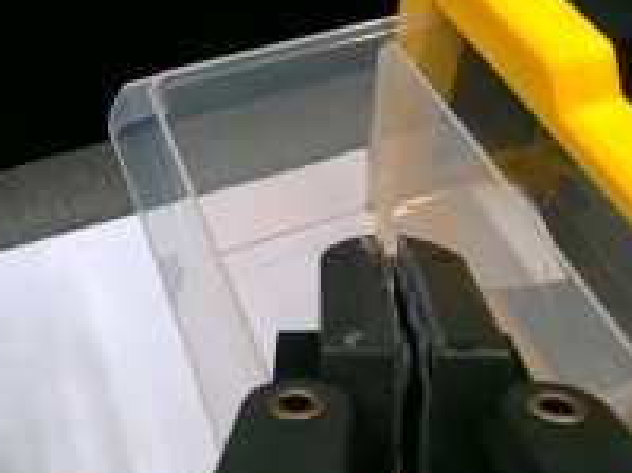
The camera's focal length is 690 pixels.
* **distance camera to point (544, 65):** 6.0 inches
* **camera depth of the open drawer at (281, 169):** 8.5 inches
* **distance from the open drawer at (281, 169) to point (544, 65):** 3.6 inches
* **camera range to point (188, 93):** 7.0 inches
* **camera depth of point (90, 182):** 51.9 inches
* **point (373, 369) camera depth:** 3.1 inches
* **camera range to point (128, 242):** 20.0 inches
